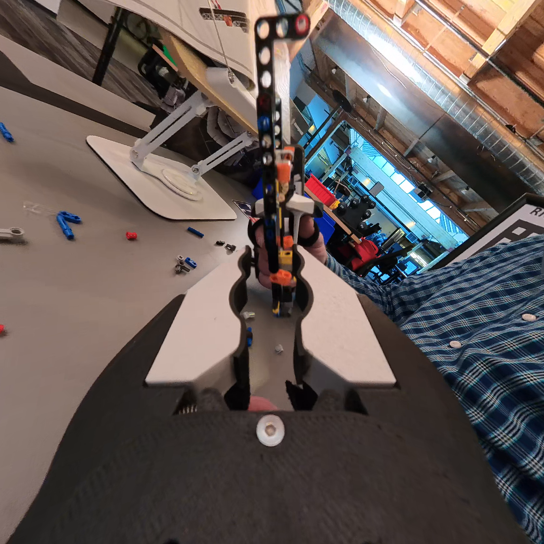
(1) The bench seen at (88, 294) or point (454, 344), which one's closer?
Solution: The bench seen at (88, 294), by the look of it.
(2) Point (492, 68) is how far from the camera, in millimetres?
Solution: Around 2866 millimetres.
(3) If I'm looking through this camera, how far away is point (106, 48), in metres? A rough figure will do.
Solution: Close to 1.61 metres.
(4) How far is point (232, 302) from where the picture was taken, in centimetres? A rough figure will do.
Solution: About 9 centimetres from the camera.
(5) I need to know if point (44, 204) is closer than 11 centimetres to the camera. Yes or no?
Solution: No.
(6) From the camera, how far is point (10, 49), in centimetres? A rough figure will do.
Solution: Depth: 34 centimetres.
